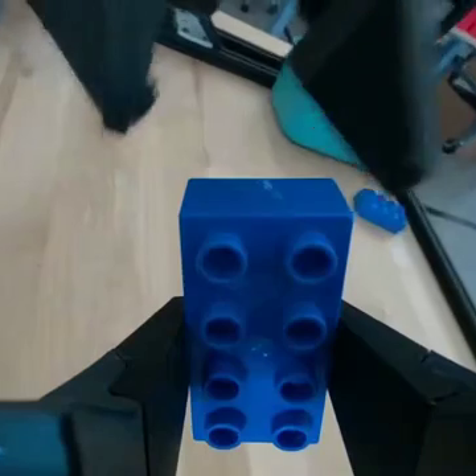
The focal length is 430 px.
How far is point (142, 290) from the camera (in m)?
0.30
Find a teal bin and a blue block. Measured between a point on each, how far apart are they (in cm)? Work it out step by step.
Teal bin: at (307, 127), depth ≈ 50.8 cm
Blue block: at (266, 229), depth ≈ 7.8 cm
Gap across the image ≈ 16.9 cm
Depth gap = 50.8 - 7.8 = 43.0 cm
Total distance = √(gap across the image² + depth gap²) = √(16.9² + 43.0²) = 46.2 cm
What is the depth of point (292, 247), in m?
0.08
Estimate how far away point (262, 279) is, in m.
0.08
